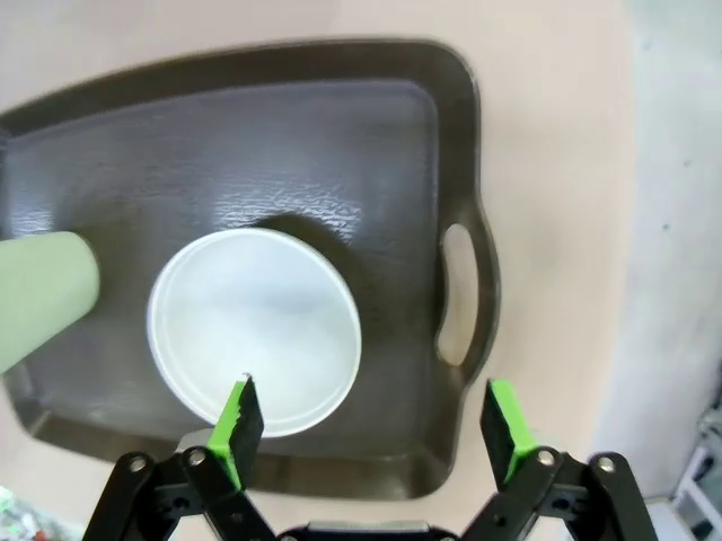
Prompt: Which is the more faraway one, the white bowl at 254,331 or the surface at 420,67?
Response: The white bowl at 254,331, I'd say.

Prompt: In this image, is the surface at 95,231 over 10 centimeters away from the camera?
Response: Yes.

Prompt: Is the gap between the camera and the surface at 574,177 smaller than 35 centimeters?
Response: Yes.

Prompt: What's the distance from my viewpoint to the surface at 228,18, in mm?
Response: 210 millimeters, roughly.

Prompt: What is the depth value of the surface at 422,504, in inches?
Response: It's about 11.5 inches away.

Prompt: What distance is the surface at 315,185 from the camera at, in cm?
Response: 23.2 centimeters, roughly.

